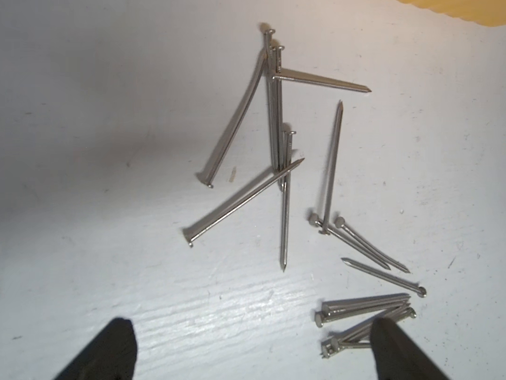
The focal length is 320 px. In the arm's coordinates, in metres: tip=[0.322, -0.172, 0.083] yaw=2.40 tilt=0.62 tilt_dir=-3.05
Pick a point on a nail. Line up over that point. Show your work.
Nail: pixel (193, 232)
Where the gripper would land: (196, 257)
Gap right in the picture ≈ -0.001 m
Gap up in the picture ≈ 0.013 m
Picture right, in the arm's axes = (cos(yaw), sin(yaw)) = (cos(2.40), sin(2.40)) = (-0.737, 0.675)
Picture up, in the arm's axes = (-sin(yaw), cos(yaw)) = (-0.675, -0.737)
Move = gap right × picture right + gap up × picture up = -0.001 × (-0.737, 0.675) + 0.013 × (-0.675, -0.737) = (-0.008, -0.010) m
Goal = tip + move = (0.322, -0.172) + (-0.008, -0.010) = (0.314, -0.182) m
Distance to move = √((-0.008)² + (-0.010)²) = 0.013 m
Lined up before moving (within 0.02 m)? 0.013 < 0.02, so yes
